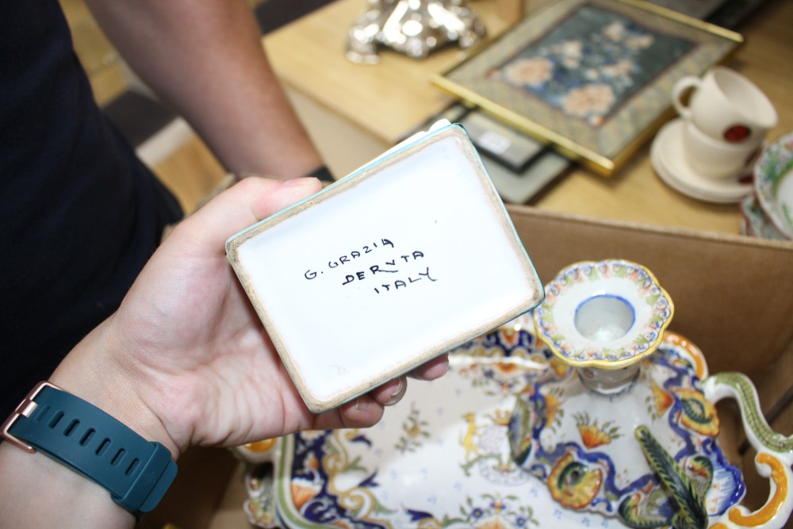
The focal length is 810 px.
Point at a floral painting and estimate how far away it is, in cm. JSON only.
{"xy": [592, 63], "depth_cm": 98.1}
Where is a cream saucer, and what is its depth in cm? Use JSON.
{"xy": [684, 173], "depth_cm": 86.0}
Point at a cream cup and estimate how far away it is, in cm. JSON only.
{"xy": [725, 106], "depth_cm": 78.4}
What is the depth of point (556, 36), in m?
1.02
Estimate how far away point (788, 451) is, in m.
0.59
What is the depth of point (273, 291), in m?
0.56
